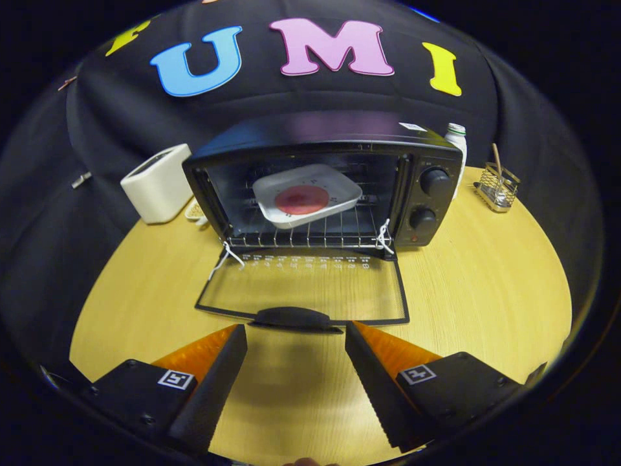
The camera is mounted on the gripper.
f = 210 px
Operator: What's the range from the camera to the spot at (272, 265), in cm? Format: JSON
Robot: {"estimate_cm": 31.8}
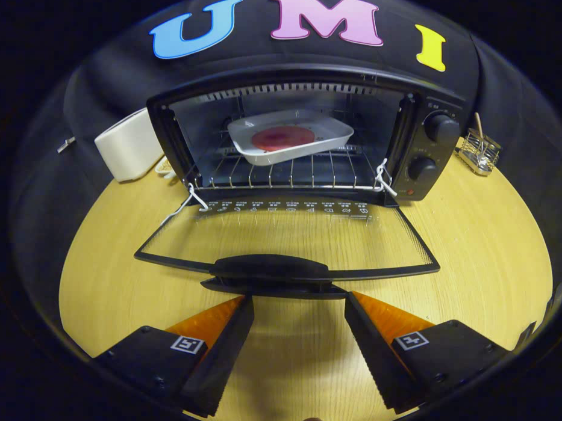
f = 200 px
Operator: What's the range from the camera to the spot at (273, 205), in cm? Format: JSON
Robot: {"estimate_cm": 26.8}
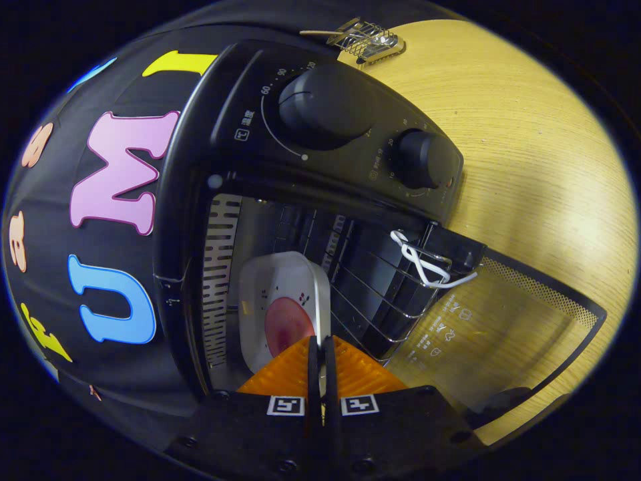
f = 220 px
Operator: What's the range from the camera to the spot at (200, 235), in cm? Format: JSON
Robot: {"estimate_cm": 7.5}
